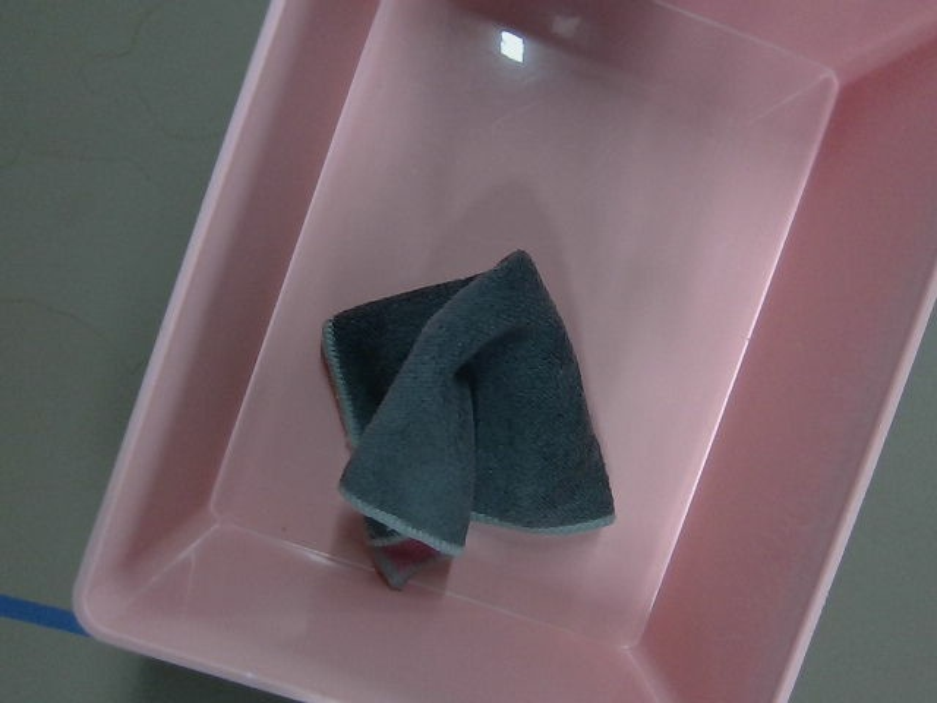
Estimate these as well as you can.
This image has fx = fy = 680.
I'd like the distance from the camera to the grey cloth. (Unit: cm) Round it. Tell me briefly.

28 centimetres from the camera.

